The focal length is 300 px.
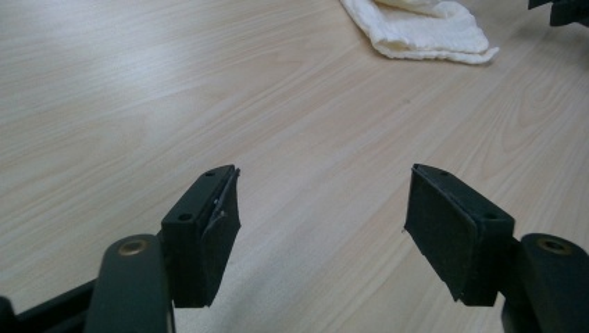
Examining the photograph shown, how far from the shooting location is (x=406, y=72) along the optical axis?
27.5 cm

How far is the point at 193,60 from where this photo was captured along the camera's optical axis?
241 millimetres

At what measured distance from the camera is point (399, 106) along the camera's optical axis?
244mm

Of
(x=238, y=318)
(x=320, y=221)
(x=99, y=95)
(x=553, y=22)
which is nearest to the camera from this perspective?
(x=238, y=318)

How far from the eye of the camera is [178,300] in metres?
0.073

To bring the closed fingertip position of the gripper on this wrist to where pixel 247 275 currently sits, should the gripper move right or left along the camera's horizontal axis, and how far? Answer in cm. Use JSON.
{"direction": "left", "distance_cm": 3.3}

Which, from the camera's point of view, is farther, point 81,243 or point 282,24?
point 282,24

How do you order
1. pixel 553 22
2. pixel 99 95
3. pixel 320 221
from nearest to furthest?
pixel 320 221 < pixel 99 95 < pixel 553 22

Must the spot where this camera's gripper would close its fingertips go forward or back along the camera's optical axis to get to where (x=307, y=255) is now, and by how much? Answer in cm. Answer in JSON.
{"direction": "forward", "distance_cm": 4.6}

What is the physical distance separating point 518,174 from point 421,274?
122 millimetres

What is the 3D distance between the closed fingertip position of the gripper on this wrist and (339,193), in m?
0.075

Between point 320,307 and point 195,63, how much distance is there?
0.199 meters

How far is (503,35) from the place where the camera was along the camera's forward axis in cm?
35.4

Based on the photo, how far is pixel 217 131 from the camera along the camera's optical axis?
20.0cm

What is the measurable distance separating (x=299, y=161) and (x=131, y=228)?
10.2 cm

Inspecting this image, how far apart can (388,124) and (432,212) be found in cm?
15.3

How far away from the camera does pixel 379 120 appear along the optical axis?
23.1 cm

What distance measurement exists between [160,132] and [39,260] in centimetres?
9.1

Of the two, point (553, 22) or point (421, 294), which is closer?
point (421, 294)

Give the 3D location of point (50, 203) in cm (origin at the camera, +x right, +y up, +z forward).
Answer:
(-12.7, -1.9, 15.5)

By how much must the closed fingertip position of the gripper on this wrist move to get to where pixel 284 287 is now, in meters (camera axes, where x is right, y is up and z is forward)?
(-0.015, -0.052, 0.034)

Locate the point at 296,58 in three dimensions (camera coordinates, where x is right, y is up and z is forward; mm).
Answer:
(2, 94, 263)

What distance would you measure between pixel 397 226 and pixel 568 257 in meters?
0.118

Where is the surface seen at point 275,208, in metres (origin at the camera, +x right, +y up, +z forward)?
(-0.011, -0.024, 0.173)

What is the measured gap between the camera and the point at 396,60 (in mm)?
285

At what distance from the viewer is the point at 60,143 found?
17.7 centimetres

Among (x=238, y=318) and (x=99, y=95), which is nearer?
(x=238, y=318)
